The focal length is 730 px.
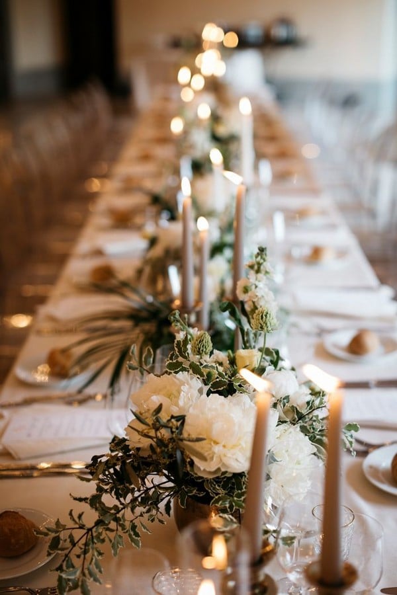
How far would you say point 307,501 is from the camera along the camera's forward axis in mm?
1132

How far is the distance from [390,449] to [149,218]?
193cm

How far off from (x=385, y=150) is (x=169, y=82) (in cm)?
711

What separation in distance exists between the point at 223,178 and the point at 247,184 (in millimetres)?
95

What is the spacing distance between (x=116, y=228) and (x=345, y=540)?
105 inches

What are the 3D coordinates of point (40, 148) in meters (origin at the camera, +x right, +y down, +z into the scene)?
(-1.29, -1.22, 5.98)

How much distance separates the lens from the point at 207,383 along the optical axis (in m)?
1.09

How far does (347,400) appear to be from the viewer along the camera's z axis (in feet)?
5.68

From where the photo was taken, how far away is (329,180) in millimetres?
5141

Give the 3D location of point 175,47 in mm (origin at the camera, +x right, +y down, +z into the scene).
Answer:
(-465, -4940, 14430)

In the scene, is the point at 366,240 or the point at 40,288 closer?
the point at 40,288

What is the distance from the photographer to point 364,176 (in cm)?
668

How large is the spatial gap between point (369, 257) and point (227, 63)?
4.07m

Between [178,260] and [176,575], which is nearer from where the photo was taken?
[176,575]

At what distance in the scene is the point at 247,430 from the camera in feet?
3.16

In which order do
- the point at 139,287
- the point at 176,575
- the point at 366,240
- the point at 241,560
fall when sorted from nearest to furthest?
the point at 241,560, the point at 176,575, the point at 139,287, the point at 366,240

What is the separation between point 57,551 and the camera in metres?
1.02

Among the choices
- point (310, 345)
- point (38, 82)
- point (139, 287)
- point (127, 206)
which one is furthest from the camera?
point (38, 82)

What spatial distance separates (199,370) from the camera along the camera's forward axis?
1.09 m

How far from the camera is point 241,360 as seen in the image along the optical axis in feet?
3.70

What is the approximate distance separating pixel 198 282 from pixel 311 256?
51.2 inches

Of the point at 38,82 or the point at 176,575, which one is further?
the point at 38,82

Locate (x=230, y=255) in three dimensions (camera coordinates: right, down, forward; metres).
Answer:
(0.10, -0.13, 2.17)
